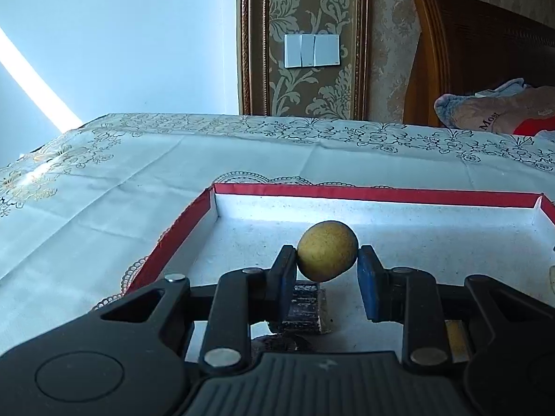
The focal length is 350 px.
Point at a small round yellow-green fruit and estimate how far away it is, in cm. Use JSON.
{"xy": [329, 246], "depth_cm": 14.6}
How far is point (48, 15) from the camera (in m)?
0.56
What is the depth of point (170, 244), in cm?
23.2
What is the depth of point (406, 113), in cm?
126.0
